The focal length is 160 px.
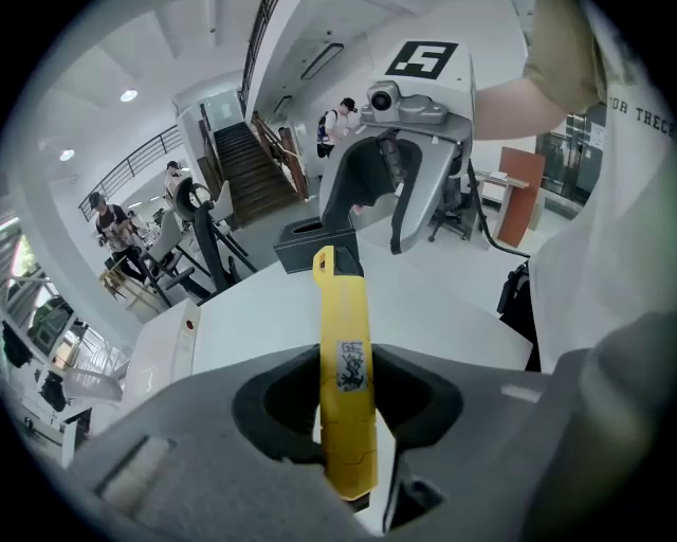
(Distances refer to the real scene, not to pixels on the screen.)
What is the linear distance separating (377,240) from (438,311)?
3.592ft

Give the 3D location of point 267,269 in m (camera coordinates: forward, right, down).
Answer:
(0.461, -0.222, 0.011)

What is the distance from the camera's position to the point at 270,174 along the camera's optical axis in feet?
9.918

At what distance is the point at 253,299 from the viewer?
0.376 metres

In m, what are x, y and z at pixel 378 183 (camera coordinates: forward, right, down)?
(0.172, 0.045, -0.097)

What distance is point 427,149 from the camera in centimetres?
9.3

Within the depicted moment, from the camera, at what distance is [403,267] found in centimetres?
35.7

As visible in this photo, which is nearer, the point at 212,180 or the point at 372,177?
the point at 372,177

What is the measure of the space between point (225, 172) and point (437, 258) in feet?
14.907

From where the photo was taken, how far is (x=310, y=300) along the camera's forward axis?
13.45 inches

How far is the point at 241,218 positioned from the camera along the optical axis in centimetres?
265.0

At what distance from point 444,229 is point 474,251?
486 millimetres

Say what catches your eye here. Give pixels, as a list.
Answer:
- knife [342, 307]

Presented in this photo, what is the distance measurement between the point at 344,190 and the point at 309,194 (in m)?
3.287

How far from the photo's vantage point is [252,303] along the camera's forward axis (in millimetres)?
366

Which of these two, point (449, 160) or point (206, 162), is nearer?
point (449, 160)

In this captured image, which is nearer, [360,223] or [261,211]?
[360,223]

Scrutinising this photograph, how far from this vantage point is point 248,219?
2.648 metres
